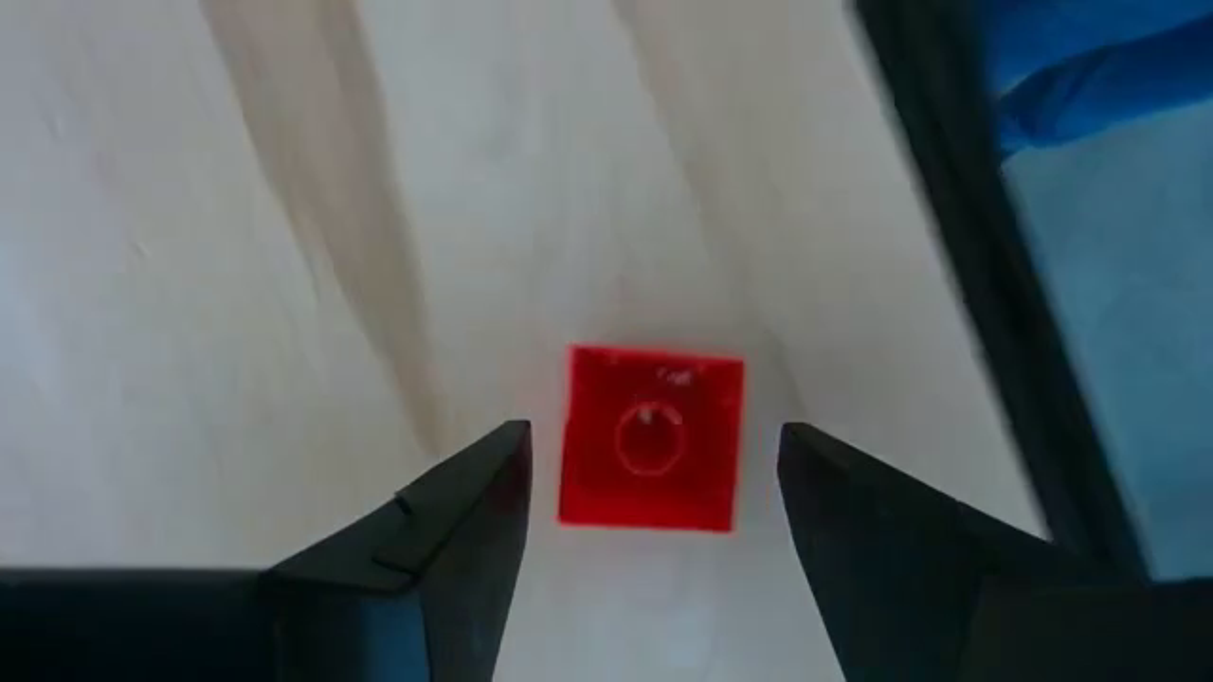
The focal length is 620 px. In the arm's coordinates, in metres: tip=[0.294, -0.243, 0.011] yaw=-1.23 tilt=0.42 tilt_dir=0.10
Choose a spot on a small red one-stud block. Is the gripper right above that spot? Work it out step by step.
Small red one-stud block: at (651, 436)
Spot straight below the gripper: (663, 452)
Error right in the picture ≈ -0.003 m
Error up in the picture ≈ 0.003 m
Picture right, in the arm's axes = (cos(yaw), sin(yaw)) = (cos(-1.23), sin(-1.23)) = (0.334, -0.942)
Picture up, in the arm's axes = (-sin(yaw), cos(yaw)) = (0.942, 0.334)
Move = error right × picture right + error up × picture up = -0.003 × (0.334, -0.942) + 0.003 × (0.942, 0.334) = (0.002, 0.004) m
New position = tip + move = (0.294, -0.243) + (0.002, 0.004) = (0.296, -0.239) m
Length of the move = √(0.002² + 0.004²) = 0.004 m
Lined up (within 0.02 m)? 0.004 < 0.02, so yes
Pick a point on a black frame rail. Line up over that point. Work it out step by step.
Black frame rail: at (967, 226)
Spot straight below the gripper: (663, 452)
Error right in the picture ≈ 0.077 m
Error up in the picture ≈ 0.049 m
Picture right, in the arm's axes = (cos(yaw), sin(yaw)) = (cos(-1.23), sin(-1.23)) = (0.334, -0.942)
Picture up, in the arm's axes = (-sin(yaw), cos(yaw)) = (0.942, 0.334)
Move = error right × picture right + error up × picture up = 0.077 × (0.334, -0.942) + 0.049 × (0.942, 0.334) = (0.072, -0.056) m
New position = tip + move = (0.294, -0.243) + (0.072, -0.056) = (0.366, -0.299) m
Length of the move = √(0.072² + (-0.056)²) = 0.091 m
Already lined up (within 0.02 m)? 0.091 ≥ 0.02, so no
